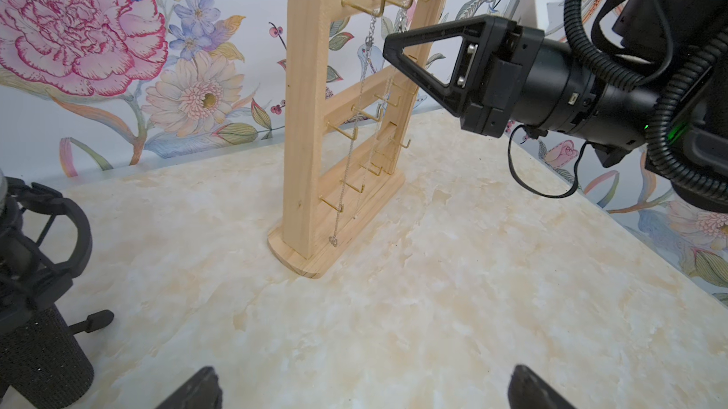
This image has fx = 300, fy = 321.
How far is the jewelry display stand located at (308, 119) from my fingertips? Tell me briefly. Looks like 19.1 cm.
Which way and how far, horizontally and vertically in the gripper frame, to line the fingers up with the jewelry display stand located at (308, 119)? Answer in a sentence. You'd move 4.5 cm left and 4.6 cm up.
